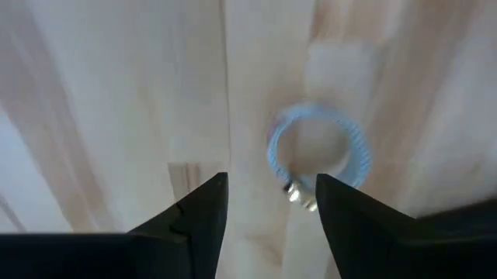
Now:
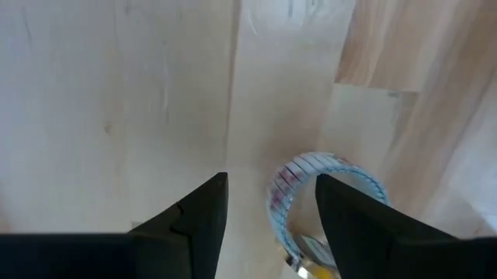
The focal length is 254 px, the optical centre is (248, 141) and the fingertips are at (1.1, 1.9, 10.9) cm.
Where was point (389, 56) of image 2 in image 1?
[358, 13]
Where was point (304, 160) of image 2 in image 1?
[291, 108]
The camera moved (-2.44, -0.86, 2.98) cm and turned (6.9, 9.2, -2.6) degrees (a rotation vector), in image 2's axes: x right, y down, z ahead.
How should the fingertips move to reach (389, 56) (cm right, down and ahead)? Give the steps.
Match in image 1: (358, 13)
Lens distortion: small
Corrected for the turn = (358, 13) rotated by (-6.9, -9.2, 2.6) degrees = (313, 59)
Disparity in x = 313 - 389 = -76 px
Pixels from centre = 313 - 248 = 65 px
Depth = (focal length * move right - pixels from centre * move ahead) / disparity = (254 * (-2.44) - 65 * 2.98) / (-76) = (-619.76 - 193.7) / (-76) = -813.46 / (-76) = 10.7 cm
Right of the camera = (x - centre x) * depth / focal length = (389 - 248) * 10.7 / 254 = 5.9 cm
Down from the camera = (y - centre y) * depth / focal length = (56 - 141) * 10.7 / 254 = -3.6 cm
Offset = (right, down, depth) - fingertips = (5.9, -3.6, 10.7) - (1.1, 1.9, 10.9) = (4.8, -5.5, -0.2) cm
Between the fingers? no
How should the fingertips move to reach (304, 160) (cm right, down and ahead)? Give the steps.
Match in image 1: (291, 108)
Lens distortion: small
Corrected for the turn = (291, 108) rotated by (-6.9, -9.2, 2.6) degrees = (250, 140)
Disparity in x = 250 - 304 = -54 px
Pixels from centre = 250 - 248 = 2 px
Depth = (focal length * move right - pixels from centre * move ahead) / disparity = (254 * (-2.44) - 2 * 2.98) / (-54) = (-619.76 - 5.96) / (-54) = -625.72 / (-54) = 11.6 cm
Right of the camera = (x - centre x) * depth / focal length = (304 - 248) * 11.6 / 254 = 2.6 cm
Down from the camera = (y - centre y) * depth / focal length = (160 - 141) * 11.6 / 254 = 0.9 cm
Offset = (right, down, depth) - fingertips = (2.6, 0.9, 11.6) - (1.1, 1.9, 10.9) = (1.5, -1.0, 0.7) cm
Between the fingers? maybe
